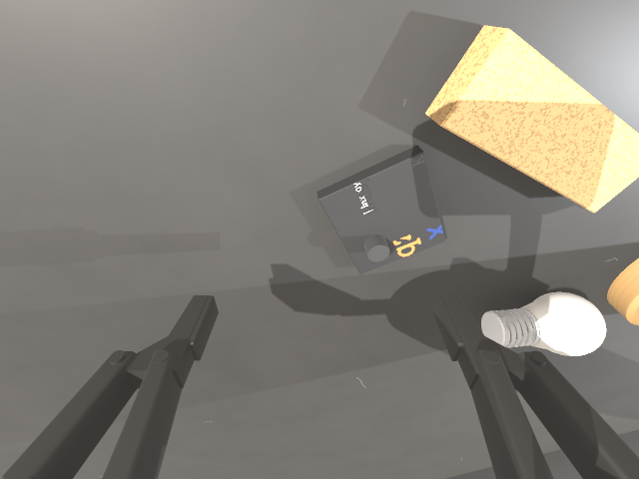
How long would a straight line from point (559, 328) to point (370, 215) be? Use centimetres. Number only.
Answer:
16
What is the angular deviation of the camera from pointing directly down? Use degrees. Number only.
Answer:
40
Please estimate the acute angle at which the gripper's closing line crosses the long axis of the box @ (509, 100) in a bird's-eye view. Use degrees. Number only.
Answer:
27
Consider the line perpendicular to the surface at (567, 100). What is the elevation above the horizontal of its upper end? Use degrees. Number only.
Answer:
90
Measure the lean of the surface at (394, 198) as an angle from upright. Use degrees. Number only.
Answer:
90
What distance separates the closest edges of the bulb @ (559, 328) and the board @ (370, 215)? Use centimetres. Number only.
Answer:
8
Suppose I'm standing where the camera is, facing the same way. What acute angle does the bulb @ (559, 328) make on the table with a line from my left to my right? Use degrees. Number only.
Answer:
0
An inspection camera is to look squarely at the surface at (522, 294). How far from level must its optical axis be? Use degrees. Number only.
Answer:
90
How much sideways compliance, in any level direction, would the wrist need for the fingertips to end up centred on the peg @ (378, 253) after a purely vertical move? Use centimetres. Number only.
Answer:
3
